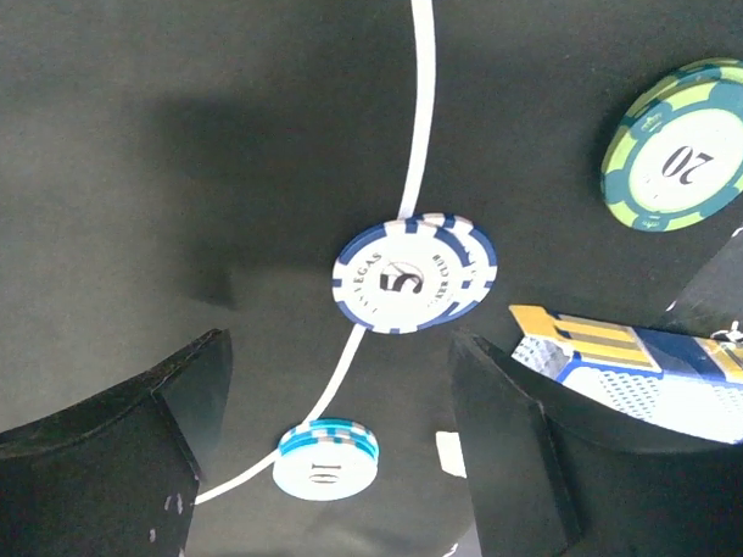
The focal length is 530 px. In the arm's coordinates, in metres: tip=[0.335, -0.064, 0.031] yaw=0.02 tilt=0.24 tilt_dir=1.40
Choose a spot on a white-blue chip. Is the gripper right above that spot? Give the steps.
White-blue chip: pixel (400, 267)
Where the gripper would land: (337, 310)
Error right in the image ≈ 0.018 m
Error up in the image ≈ 0.015 m
Image right, in the arm's axes = (cos(yaw), sin(yaw)) = (cos(0.02), sin(0.02)) = (1.000, 0.020)
Image up, in the arm's axes = (-sin(yaw), cos(yaw)) = (-0.020, 1.000)
Move = error right * image right + error up * image up = 0.018 * (1.000, 0.020) + 0.015 * (-0.020, 1.000) = (0.018, 0.015) m
Target = tip + move = (0.335, -0.064) + (0.018, 0.015) = (0.353, -0.049) m
Distance to move = sqrt(0.018^2 + 0.015^2) = 0.023 m
Lined up (within 0.02 m)? 0.023 >= 0.02, so no
